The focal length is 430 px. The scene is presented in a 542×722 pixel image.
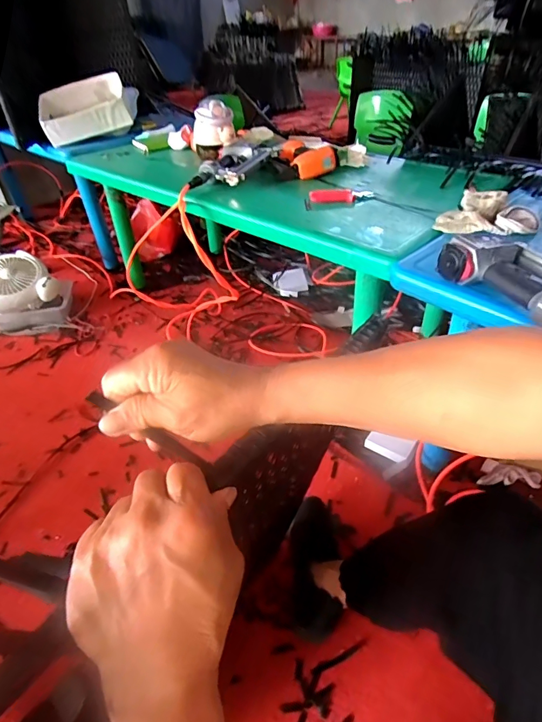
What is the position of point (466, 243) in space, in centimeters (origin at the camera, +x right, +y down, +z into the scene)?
(28.7, -17.3, 63.6)

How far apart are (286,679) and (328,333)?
3.151 feet

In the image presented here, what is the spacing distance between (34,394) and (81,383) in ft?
0.439

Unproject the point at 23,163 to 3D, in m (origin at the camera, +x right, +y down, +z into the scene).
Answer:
(-1.279, -1.019, 2.235)

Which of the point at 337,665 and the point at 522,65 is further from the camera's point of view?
the point at 522,65

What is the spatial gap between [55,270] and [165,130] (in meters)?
0.735

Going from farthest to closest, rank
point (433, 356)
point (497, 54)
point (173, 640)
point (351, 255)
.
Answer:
point (497, 54) > point (351, 255) > point (433, 356) > point (173, 640)

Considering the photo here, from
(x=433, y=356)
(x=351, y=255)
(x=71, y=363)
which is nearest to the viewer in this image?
(x=433, y=356)

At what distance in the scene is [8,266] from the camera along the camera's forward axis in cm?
148.7

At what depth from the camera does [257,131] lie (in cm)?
132.5

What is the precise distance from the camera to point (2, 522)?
3.173ft

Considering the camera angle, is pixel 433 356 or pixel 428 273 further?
pixel 428 273

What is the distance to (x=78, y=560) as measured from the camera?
0.707 ft

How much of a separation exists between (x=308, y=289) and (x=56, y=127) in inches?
40.21

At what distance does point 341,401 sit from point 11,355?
1.505 m

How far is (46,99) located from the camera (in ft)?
4.892

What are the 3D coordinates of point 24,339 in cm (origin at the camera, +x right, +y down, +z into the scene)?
(-86.9, -7.5, 152.5)

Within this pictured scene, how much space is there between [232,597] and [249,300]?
54.99 inches

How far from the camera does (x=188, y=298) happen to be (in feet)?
5.494

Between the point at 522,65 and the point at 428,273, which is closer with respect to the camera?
the point at 428,273

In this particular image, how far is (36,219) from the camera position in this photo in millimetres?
2410

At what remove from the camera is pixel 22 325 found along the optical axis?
1553 mm

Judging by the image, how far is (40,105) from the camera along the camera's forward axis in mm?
1493
